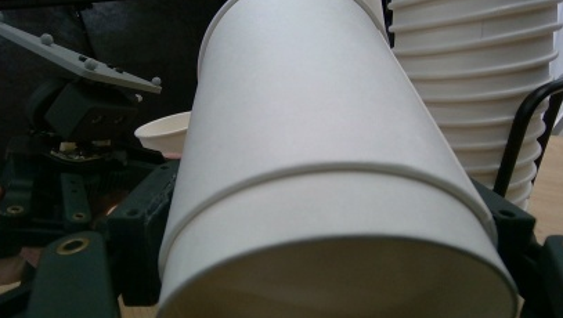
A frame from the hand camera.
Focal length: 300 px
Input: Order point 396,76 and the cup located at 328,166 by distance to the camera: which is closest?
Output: the cup located at 328,166
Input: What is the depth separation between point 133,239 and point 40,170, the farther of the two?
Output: 9.0 centimetres
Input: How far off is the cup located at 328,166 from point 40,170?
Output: 17.1 centimetres
